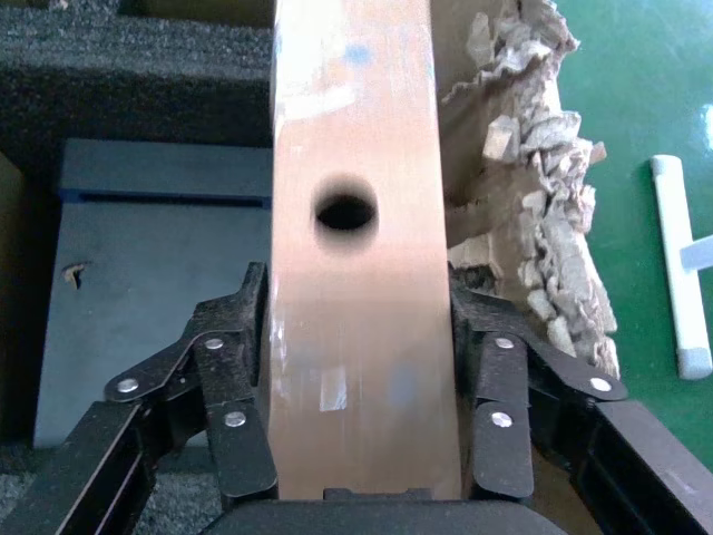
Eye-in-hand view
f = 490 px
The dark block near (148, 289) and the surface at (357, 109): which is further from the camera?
the dark block near (148, 289)

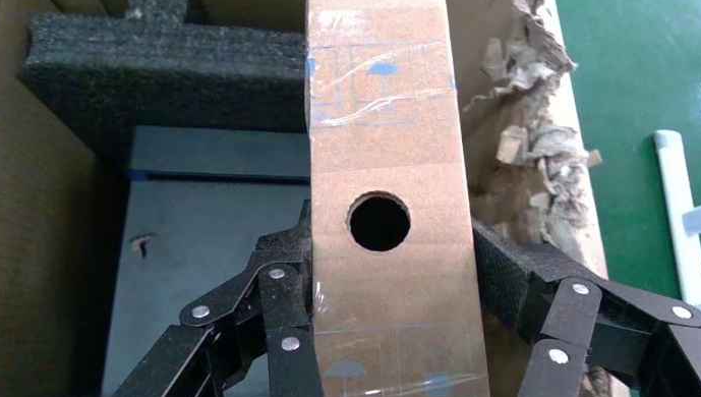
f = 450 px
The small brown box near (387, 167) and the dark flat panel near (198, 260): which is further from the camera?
the dark flat panel

